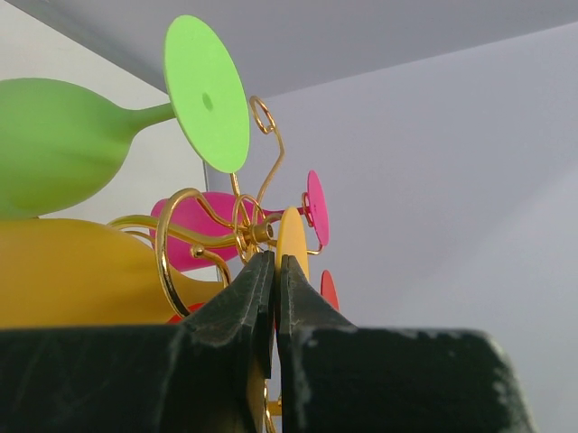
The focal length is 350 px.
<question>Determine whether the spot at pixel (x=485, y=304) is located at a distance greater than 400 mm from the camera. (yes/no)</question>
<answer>Yes</answer>
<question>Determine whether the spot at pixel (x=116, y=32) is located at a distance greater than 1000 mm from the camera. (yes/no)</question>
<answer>No</answer>
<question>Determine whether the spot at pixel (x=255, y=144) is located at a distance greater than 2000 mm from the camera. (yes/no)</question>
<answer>No</answer>
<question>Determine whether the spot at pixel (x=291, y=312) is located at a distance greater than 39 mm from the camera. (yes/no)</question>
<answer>Yes</answer>
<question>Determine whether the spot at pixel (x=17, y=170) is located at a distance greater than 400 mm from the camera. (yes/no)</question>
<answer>No</answer>
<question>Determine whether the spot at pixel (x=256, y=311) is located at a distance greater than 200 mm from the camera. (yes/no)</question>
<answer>No</answer>
